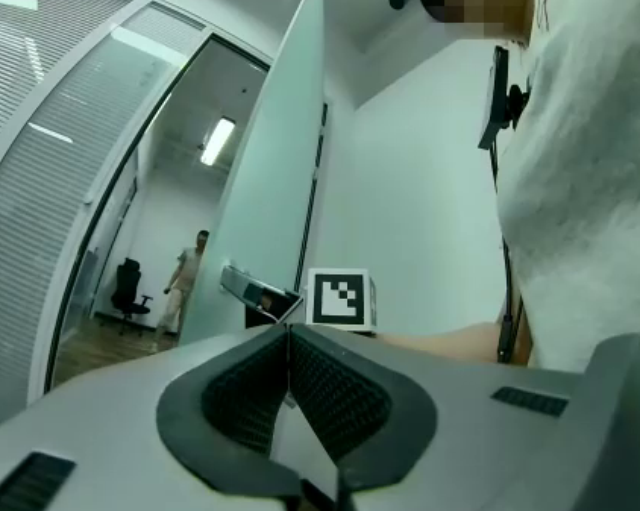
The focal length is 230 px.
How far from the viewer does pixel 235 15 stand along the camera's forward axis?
0.927m

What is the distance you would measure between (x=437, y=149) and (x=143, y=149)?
3381 mm

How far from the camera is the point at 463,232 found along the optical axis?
0.823m

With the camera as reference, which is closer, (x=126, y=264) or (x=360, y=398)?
(x=360, y=398)

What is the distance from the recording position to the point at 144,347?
257.2 centimetres

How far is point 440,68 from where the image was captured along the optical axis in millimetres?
1012

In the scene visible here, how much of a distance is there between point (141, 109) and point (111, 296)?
3.825 metres

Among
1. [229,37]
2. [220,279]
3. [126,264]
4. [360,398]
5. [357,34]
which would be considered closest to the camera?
[360,398]

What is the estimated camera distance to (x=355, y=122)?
1.523m

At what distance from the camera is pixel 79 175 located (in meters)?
0.500

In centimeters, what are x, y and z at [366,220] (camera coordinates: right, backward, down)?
(25.0, -122.1, -18.3)

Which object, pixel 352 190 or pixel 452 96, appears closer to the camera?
pixel 452 96

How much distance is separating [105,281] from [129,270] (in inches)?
18.81

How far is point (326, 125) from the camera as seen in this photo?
1308mm

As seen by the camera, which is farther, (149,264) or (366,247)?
(149,264)

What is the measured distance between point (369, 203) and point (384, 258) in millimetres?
339

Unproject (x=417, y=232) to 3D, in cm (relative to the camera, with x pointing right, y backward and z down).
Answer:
(42.6, -97.5, -9.0)

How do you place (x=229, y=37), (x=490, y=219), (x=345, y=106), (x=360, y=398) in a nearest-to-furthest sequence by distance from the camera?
(x=360, y=398), (x=490, y=219), (x=229, y=37), (x=345, y=106)

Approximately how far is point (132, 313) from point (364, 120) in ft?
13.629

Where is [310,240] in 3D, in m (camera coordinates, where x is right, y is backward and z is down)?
(-0.047, -1.111, -0.073)

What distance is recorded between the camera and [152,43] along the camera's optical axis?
628mm

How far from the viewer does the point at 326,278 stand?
9.83 inches

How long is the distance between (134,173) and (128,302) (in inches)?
83.15
